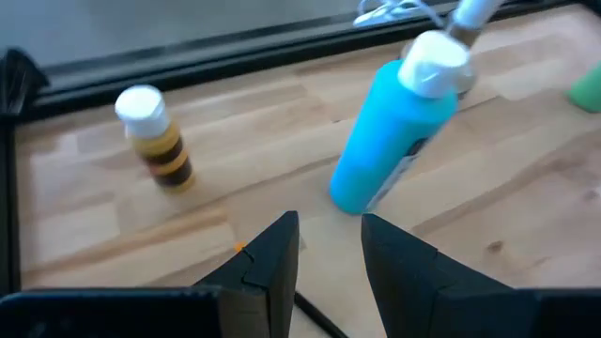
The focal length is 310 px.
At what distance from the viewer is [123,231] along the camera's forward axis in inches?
9.56

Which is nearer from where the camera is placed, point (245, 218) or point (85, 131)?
point (245, 218)

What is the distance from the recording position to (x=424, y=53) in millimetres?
147

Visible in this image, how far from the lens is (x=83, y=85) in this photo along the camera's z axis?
0.967ft

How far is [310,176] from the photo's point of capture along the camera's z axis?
0.954 ft

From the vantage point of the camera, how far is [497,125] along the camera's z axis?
357mm

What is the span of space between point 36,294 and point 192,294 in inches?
0.73

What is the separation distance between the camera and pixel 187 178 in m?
0.258

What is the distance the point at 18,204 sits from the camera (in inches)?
9.54

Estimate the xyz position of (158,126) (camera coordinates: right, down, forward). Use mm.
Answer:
(-94, -29, 195)

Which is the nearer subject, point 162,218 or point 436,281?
point 436,281

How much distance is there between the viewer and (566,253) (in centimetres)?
28.5

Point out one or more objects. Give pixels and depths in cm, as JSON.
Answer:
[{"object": "teal bottle", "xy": [394, 131], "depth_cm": 17.2}, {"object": "thin shaft", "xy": [315, 314], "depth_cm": 22.9}, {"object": "small brown-yellow bottle", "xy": [155, 141], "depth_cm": 20.2}]

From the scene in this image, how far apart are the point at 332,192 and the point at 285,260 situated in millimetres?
203

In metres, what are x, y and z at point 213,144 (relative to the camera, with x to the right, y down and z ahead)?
(-0.087, -0.027, 0.294)

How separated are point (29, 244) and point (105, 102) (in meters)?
0.143

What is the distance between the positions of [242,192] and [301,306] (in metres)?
0.108

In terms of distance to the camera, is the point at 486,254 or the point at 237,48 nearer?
the point at 486,254
